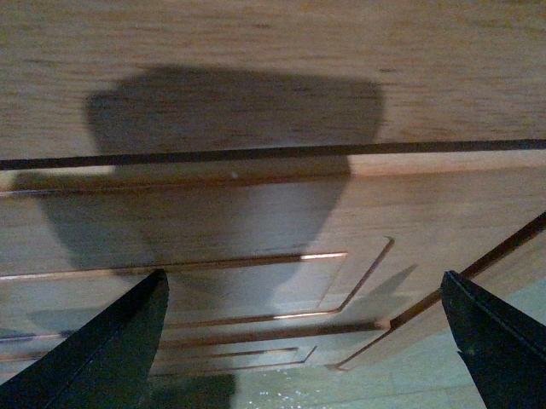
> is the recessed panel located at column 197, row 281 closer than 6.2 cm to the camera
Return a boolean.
false
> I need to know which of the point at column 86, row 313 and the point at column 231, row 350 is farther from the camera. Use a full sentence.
Of the two, the point at column 86, row 313 and the point at column 231, row 350, the farther is the point at column 231, row 350.
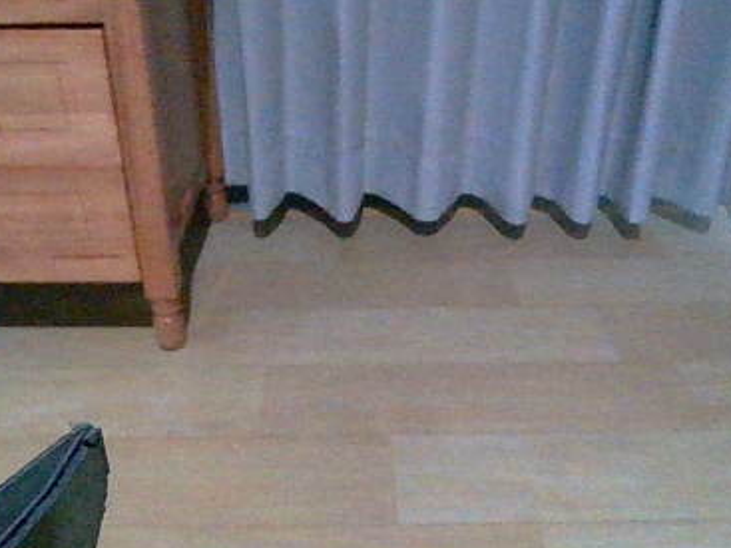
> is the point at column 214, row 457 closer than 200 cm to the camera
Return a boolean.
true
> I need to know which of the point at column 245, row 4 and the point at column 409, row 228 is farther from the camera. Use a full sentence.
Of the two, the point at column 245, row 4 and the point at column 409, row 228, the farther is the point at column 409, row 228.
